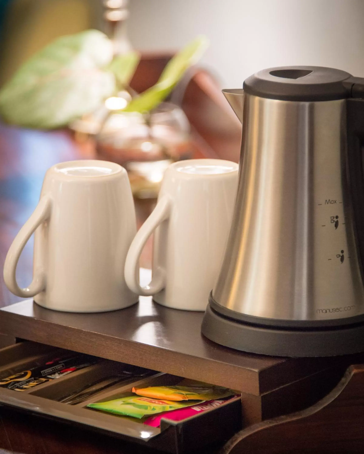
Prompt: What's the spatial distance between the mug handle at pixel (18, 249) and the kettle lid at pixel (298, 83) in millimetres? Answer in a sentence.
Response: A string stretched from the mug handle at pixel (18, 249) to the kettle lid at pixel (298, 83) would measure 235 millimeters.

Prompt: Next, the distance between the green tea sachet packet at pixel (140, 406) and the white ceramic mug at pixel (78, 239). [millimetres] Answer in a sentence.
Response: From the green tea sachet packet at pixel (140, 406) to the white ceramic mug at pixel (78, 239) it is 142 millimeters.

Prompt: How long is the mug handle at pixel (18, 249) in actual size in millimetres? Answer in a sentence.
Response: The longest side of the mug handle at pixel (18, 249) is approximately 73 millimeters.

